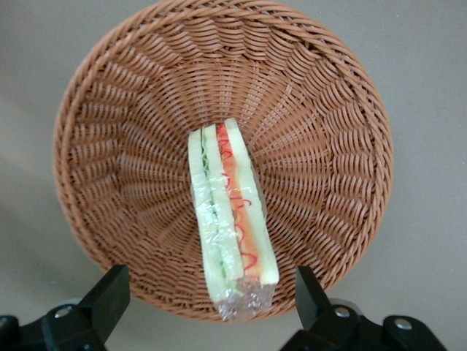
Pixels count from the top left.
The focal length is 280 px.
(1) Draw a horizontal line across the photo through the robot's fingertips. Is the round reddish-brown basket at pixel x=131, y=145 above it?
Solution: Yes.
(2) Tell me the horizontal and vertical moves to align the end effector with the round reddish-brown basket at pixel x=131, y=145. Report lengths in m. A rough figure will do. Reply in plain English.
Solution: To aim the arm at the round reddish-brown basket, jog it 0.09 m left and 0.06 m up.
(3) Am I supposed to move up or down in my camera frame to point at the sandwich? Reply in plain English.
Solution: The gripper, to aim squarely at the sandwich, must move in the image up.
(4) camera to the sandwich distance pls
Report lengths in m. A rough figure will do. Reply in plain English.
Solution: From where the picture was taken, the sandwich is about 0.21 m away.
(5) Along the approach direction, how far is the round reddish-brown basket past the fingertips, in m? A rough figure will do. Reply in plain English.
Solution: The axial distance from the jaws to the round reddish-brown basket is 0.13 m.
